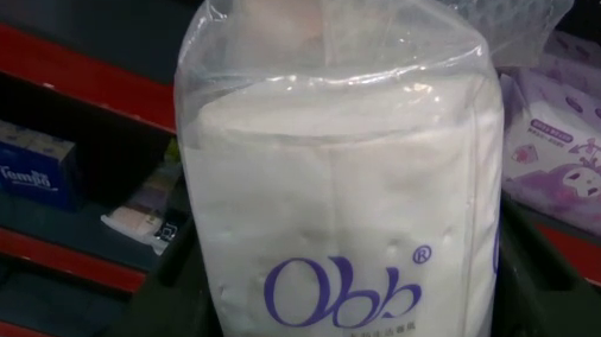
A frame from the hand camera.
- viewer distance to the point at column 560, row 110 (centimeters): 29.4
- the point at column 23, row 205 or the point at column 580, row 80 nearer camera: point at column 580, row 80
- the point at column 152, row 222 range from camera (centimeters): 65.9
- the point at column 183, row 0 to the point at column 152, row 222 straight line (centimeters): 39.0
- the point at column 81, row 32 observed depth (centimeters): 33.9
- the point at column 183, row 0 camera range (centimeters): 40.2
